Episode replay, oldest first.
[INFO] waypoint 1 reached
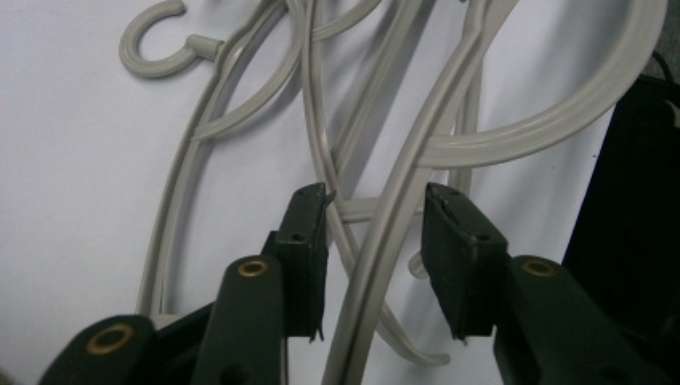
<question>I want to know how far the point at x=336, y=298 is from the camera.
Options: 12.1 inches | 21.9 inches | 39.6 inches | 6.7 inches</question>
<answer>6.7 inches</answer>
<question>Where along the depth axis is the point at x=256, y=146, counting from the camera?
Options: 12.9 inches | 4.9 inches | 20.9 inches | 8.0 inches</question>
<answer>8.0 inches</answer>
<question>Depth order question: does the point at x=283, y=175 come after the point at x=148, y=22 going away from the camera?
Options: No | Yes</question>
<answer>No</answer>
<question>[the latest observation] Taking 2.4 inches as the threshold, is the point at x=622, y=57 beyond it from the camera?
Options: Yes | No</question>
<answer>Yes</answer>
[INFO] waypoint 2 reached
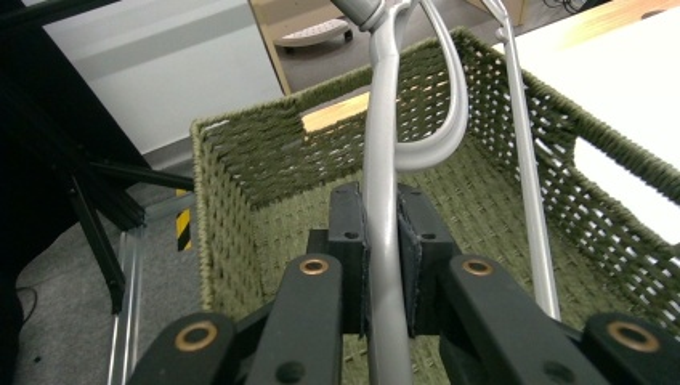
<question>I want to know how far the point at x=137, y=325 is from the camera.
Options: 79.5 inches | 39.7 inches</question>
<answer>39.7 inches</answer>
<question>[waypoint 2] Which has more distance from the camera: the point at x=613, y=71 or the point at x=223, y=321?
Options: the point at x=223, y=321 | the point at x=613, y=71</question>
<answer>the point at x=613, y=71</answer>
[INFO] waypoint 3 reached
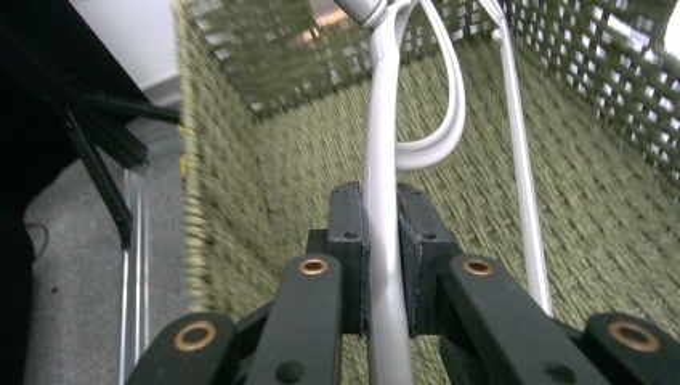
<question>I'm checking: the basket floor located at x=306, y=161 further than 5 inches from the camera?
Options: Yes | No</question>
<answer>Yes</answer>
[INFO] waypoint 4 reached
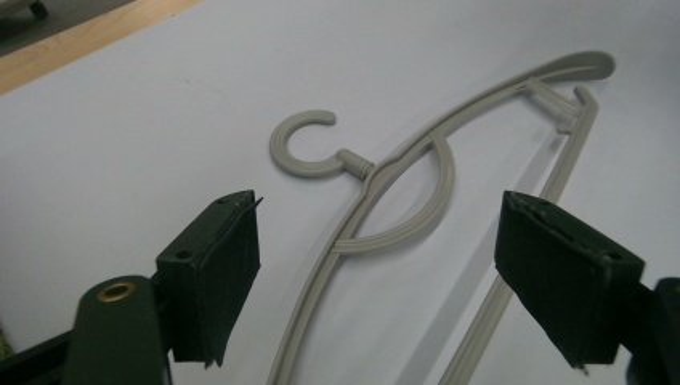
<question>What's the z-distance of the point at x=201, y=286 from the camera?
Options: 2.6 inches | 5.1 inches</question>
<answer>2.6 inches</answer>
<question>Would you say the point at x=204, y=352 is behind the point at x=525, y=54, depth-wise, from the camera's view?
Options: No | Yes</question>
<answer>No</answer>
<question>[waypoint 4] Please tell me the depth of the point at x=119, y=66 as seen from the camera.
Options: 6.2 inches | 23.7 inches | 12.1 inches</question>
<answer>12.1 inches</answer>
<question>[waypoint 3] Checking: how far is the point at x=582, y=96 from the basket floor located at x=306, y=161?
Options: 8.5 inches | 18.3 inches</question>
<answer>8.5 inches</answer>
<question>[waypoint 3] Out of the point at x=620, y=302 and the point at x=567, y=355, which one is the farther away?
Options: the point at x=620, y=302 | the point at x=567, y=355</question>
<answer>the point at x=620, y=302</answer>
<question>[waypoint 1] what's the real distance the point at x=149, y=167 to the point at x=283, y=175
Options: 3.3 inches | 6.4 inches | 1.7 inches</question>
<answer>3.3 inches</answer>
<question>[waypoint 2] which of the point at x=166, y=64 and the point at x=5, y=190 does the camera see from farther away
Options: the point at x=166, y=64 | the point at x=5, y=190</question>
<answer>the point at x=166, y=64</answer>
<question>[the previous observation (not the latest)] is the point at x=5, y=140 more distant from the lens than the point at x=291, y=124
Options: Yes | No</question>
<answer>Yes</answer>
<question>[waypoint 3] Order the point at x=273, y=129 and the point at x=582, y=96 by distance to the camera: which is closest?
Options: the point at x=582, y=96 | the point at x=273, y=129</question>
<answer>the point at x=582, y=96</answer>
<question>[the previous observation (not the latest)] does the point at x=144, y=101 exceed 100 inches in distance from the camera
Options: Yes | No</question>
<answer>No</answer>
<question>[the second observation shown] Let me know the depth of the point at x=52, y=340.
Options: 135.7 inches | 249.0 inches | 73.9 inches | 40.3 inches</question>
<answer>40.3 inches</answer>
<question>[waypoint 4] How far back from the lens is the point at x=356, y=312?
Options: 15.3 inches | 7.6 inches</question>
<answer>7.6 inches</answer>
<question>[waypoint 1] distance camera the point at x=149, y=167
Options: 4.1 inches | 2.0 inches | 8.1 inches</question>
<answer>8.1 inches</answer>
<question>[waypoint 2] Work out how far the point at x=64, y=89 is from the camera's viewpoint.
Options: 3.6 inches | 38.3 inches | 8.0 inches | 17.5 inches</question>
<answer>38.3 inches</answer>
